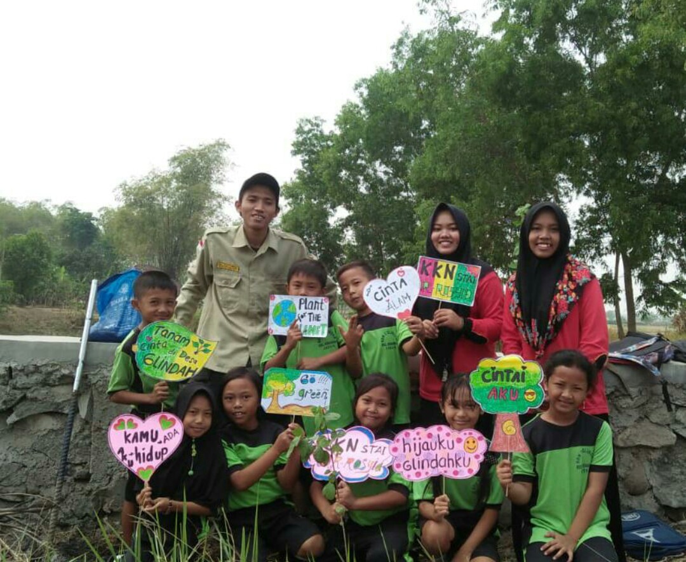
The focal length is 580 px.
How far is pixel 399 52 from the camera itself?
61.0ft

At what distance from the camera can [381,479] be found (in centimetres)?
273

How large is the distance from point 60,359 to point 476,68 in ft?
36.6

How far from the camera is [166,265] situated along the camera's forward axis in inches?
1135

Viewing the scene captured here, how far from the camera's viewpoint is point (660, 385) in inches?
138

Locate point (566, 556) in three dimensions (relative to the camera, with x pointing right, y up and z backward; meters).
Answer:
(0.92, -1.13, -2.38)

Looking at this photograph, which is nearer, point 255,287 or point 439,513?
point 439,513

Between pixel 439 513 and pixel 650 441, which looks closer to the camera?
pixel 439 513

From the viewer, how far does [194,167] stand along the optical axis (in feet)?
96.6

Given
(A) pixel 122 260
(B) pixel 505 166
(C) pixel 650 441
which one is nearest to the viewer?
(C) pixel 650 441

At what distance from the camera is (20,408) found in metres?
3.50

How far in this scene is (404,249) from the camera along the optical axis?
17047 mm

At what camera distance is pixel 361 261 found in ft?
10.8

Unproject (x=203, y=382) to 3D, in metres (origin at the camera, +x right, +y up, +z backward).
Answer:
(-0.75, -0.54, -3.11)

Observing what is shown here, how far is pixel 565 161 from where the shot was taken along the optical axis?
1130 centimetres

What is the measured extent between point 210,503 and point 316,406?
65 centimetres

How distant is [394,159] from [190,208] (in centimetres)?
1178

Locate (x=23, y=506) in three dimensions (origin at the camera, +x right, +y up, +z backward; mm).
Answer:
(-1867, -1319, -3395)

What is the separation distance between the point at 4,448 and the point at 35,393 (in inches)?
14.4

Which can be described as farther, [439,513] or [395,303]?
[395,303]

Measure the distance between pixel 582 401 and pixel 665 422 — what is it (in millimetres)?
1363

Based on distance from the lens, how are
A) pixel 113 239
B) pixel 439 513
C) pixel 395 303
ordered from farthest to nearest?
pixel 113 239 > pixel 395 303 > pixel 439 513

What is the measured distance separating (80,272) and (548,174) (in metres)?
36.1
